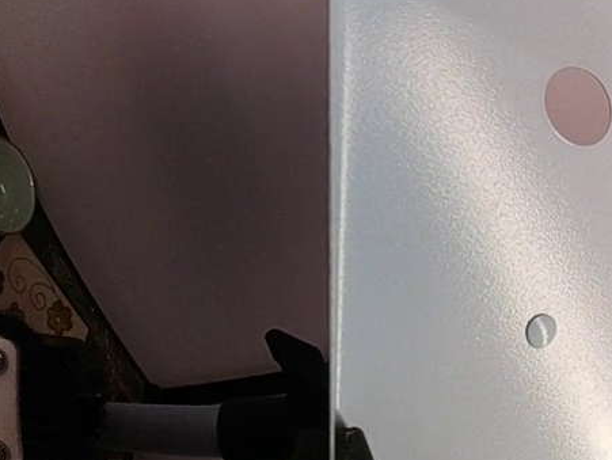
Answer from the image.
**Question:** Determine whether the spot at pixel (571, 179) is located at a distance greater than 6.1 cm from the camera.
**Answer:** Yep

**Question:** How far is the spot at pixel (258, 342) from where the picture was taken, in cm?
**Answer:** Looks like 77.2 cm.

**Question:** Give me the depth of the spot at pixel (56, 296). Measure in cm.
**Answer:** The camera is 59.3 cm from the spot at pixel (56, 296).

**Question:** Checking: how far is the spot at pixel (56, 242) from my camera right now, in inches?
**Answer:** It's 25.9 in away.

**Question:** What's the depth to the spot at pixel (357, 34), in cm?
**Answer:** The spot at pixel (357, 34) sits about 10.1 cm away.

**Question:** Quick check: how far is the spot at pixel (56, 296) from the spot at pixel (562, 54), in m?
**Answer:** 0.662 m

